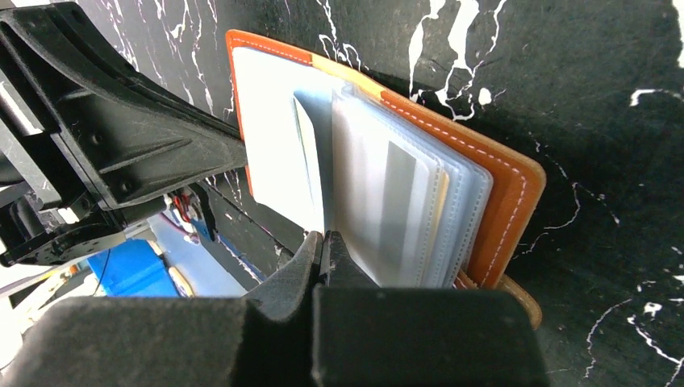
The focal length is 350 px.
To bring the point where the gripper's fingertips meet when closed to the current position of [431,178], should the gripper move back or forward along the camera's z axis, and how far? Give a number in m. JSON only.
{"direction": "back", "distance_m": 0.035}

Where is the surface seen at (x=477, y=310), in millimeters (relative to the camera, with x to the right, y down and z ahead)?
(13, 11, 33)

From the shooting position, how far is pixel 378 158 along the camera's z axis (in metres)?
0.13

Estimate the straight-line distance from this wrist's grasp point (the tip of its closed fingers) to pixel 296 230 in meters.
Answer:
0.08

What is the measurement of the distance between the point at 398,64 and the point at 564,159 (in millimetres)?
58

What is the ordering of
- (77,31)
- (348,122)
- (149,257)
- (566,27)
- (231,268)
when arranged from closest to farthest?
1. (566,27)
2. (348,122)
3. (77,31)
4. (231,268)
5. (149,257)

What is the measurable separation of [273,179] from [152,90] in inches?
3.25

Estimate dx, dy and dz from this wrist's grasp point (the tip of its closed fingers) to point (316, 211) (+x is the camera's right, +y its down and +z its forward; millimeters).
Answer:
(-4, -11, 14)

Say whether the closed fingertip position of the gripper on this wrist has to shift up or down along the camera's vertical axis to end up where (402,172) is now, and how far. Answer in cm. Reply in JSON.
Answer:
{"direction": "up", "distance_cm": 2.6}

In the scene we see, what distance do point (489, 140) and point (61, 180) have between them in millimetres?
201

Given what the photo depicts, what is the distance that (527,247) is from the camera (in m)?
0.11

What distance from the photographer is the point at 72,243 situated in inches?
12.75

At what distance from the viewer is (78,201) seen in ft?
0.59

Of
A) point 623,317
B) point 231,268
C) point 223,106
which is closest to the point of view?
point 623,317

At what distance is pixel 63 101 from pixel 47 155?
2.9cm

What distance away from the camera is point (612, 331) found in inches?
4.11

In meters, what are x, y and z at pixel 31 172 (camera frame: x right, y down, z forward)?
(-0.152, -0.012, 0.169)

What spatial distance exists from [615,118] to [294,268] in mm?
88

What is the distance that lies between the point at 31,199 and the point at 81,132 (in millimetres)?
203

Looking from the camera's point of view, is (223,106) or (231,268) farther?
(231,268)

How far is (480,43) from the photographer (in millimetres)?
95

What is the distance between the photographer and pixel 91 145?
179 mm

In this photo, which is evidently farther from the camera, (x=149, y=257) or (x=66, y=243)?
(x=149, y=257)

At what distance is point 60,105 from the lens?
0.17 metres

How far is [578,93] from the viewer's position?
0.08 meters

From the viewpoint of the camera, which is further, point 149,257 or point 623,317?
point 149,257

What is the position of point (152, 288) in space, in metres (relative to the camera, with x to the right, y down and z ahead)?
(-0.408, 0.196, 0.746)
